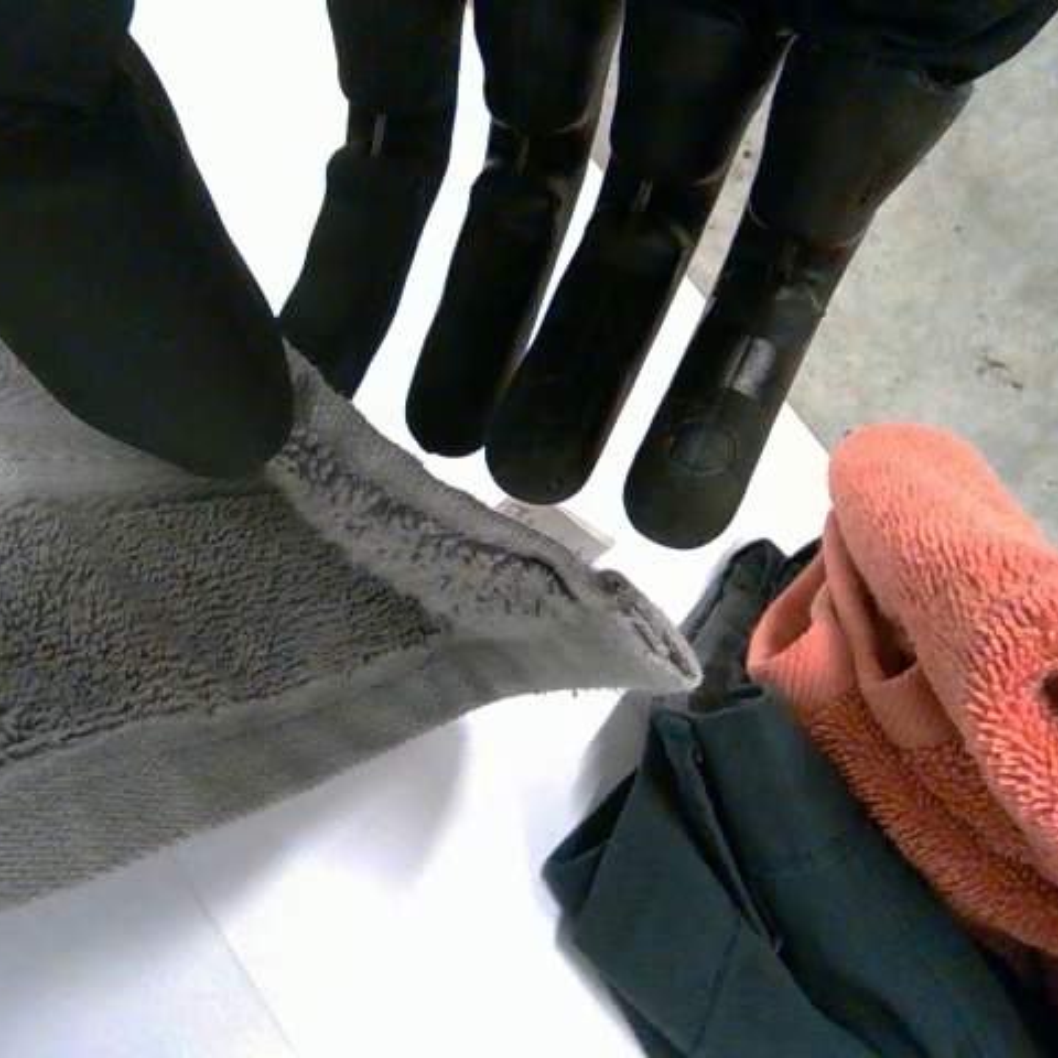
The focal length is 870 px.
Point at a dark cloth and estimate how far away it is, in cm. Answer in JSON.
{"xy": [748, 915], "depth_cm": 18.6}
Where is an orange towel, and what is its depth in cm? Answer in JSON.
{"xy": [948, 655], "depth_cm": 15.5}
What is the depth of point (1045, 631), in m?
0.14
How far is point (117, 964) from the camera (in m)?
0.14
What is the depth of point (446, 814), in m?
0.20
